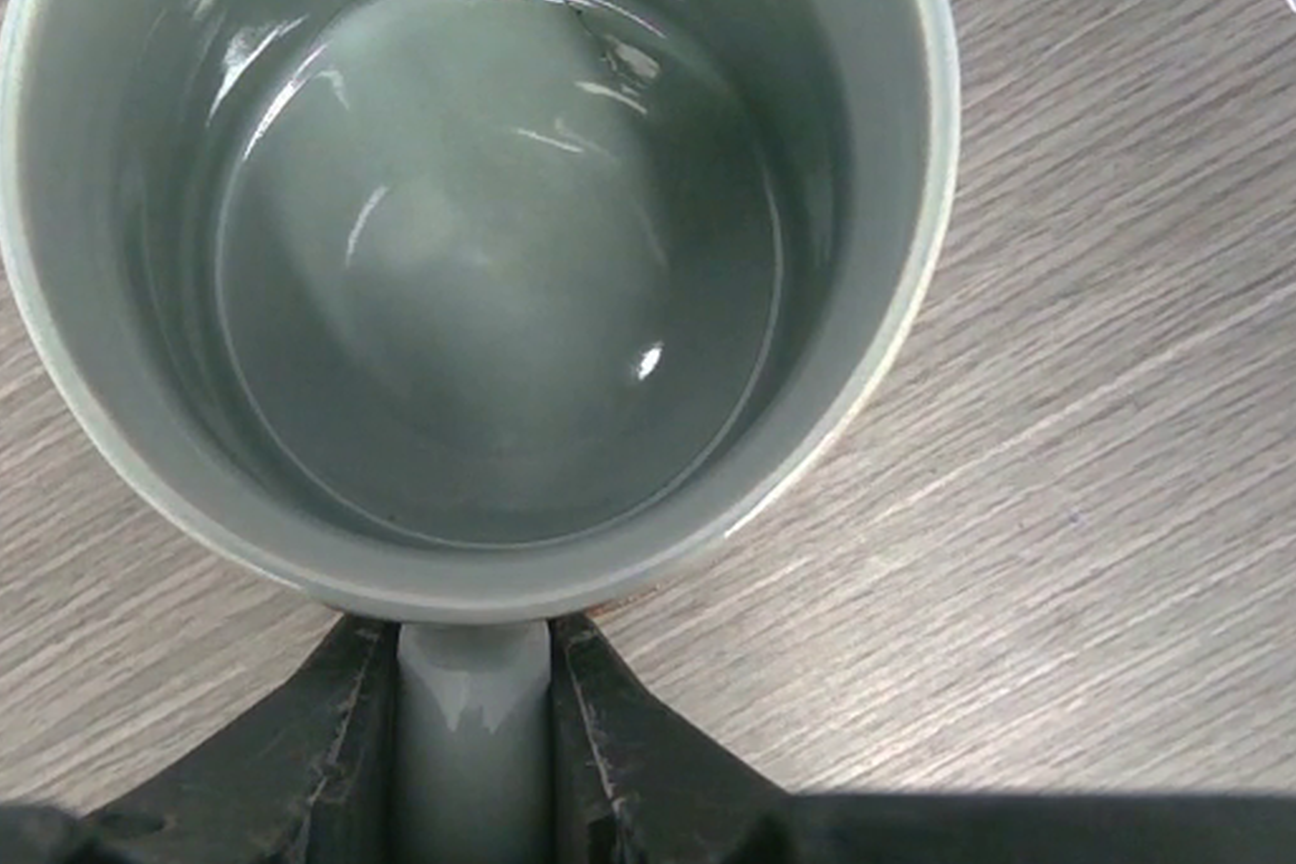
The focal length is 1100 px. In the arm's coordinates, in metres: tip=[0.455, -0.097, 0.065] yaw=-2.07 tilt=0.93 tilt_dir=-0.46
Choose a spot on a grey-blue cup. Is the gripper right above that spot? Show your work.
Grey-blue cup: pixel (473, 160)
Spot straight below the gripper: (472, 628)
Offset right in the picture ≈ 0.000 m
Offset up in the picture ≈ 0.063 m
Picture right, in the arm's axes = (cos(yaw), sin(yaw)) = (cos(-2.07), sin(-2.07)) = (-0.479, -0.878)
Picture up, in the arm's axes = (-sin(yaw), cos(yaw)) = (0.878, -0.479)
Move = offset right × picture right + offset up × picture up = 0.000 × (-0.479, -0.878) + 0.063 × (0.878, -0.479) = (0.055, -0.030) m
Goal = tip + move = (0.455, -0.097) + (0.055, -0.030) = (0.510, -0.127) m
Length of the move = √(0.055² + (-0.030)²) = 0.063 m
Lined up (within 0.02 m)? 0.063 ≥ 0.02, so no
